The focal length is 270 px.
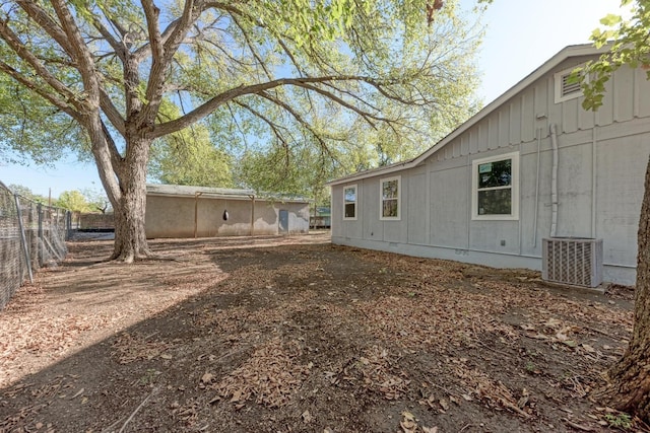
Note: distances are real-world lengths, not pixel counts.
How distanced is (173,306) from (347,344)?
2.58 metres

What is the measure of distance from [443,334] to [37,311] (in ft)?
16.4

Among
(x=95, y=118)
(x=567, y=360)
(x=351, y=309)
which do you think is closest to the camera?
(x=567, y=360)

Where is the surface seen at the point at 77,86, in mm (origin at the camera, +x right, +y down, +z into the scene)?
(-8025, -4218, 8711)

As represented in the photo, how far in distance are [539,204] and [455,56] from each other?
516 cm

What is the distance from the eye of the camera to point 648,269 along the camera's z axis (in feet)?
5.28

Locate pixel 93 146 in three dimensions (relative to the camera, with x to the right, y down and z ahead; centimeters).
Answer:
(-540, -164, 627)

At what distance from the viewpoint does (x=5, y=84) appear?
7.26m

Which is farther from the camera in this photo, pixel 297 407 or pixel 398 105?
pixel 398 105

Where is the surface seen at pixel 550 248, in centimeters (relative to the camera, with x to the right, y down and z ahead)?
(376, 54, 447)

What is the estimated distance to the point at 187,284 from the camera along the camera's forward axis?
192 inches

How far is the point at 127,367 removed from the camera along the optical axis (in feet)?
7.46

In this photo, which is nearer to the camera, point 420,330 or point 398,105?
point 420,330

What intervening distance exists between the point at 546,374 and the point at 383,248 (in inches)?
280

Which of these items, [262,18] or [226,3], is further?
[226,3]

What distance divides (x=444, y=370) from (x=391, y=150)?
911 cm

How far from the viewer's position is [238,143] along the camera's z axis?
11.5m

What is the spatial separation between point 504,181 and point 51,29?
33.0 feet

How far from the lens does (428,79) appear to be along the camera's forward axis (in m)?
7.78

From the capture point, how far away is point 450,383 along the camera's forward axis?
77.9 inches

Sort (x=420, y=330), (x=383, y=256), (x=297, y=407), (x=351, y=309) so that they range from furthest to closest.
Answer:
1. (x=383, y=256)
2. (x=351, y=309)
3. (x=420, y=330)
4. (x=297, y=407)

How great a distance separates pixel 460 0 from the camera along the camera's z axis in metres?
6.91

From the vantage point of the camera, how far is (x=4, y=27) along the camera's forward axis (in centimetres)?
465
